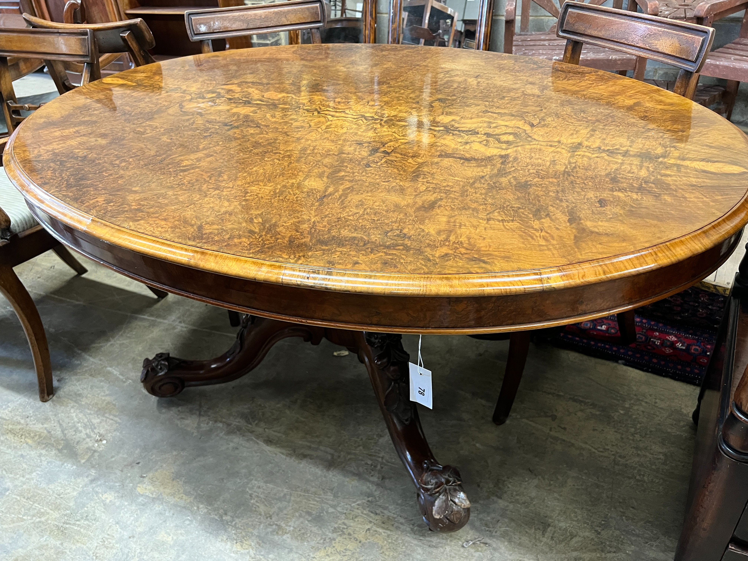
How wide must the gripper open to fit around the scrolled carved foot at (442, 498)? Round it. Answer: ~0.1 metres.
would the white auction tag at (420, 382) be more than 0.07 metres across
Reply YES or NO. Answer: NO.
